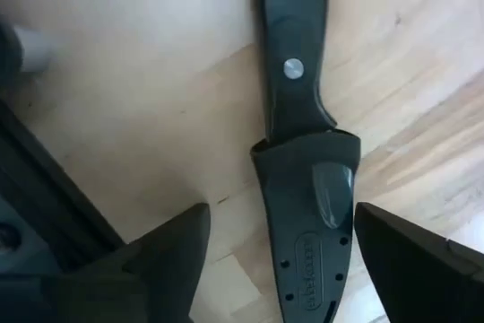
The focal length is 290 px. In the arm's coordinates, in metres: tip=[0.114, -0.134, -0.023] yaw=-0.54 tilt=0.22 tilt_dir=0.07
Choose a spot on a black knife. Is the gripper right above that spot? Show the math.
Black knife: at (298, 161)
Going straight down, the gripper lands at: (286, 215)
Offset right in the picture ≈ -0.001 m
Offset up in the picture ≈ 0.024 m
Picture right, in the arm's axes = (cos(yaw), sin(yaw)) = (cos(-0.54), sin(-0.54)) = (0.858, -0.514)
Picture up, in the arm's axes = (-sin(yaw), cos(yaw)) = (0.514, 0.858)
Move = offset right × picture right + offset up × picture up = -0.001 × (0.858, -0.514) + 0.024 × (0.514, 0.858) = (0.011, 0.021) m
New position = tip + move = (0.114, -0.134) + (0.011, 0.021) = (0.125, -0.113) m
Length of the move = √(0.011² + 0.021²) = 0.024 m
Lined up (within 0.02 m)? 0.024 ≥ 0.02, so no
